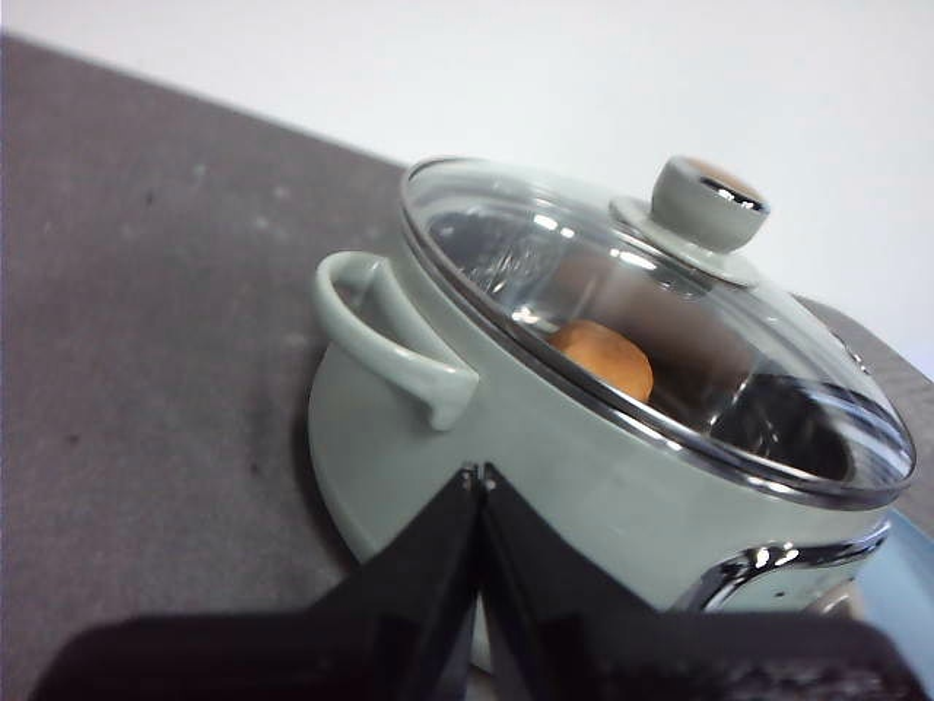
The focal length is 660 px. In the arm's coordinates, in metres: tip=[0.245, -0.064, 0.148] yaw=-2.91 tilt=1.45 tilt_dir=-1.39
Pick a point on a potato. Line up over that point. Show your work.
Potato: pixel (601, 361)
Spot straight below the gripper: below the image
Error right in the image ≈ 0.079 m
Error up in the image ≈ 0.167 m
Image right, in the arm's axes = (cos(yaw), sin(yaw)) = (cos(-2.91), sin(-2.91)) = (-0.973, -0.230)
Image up, in the arm's axes = (-sin(yaw), cos(yaw)) = (0.230, -0.973)
Move = error right × image right + error up × image up = 0.079 × (-0.973, -0.230) + 0.167 × (0.230, -0.973) = (-0.038, -0.181) m
Goal = tip + move = (0.245, -0.064) + (-0.038, -0.181) = (0.207, -0.245) m
Distance to move = √((-0.038)² + (-0.181)²) = 0.185 m
Lined up before moving (within 0.02 m)? 0.185 ≥ 0.02, so no
